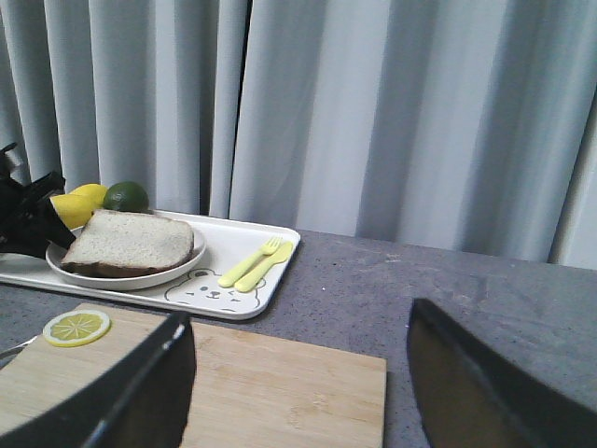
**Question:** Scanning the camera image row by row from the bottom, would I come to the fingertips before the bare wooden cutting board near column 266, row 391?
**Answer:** No.

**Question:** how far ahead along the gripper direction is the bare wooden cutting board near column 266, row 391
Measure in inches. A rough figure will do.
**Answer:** That'd be 8 inches.

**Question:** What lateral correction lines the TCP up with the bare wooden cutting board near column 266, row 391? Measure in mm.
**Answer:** Maybe 29 millimeters to the left.

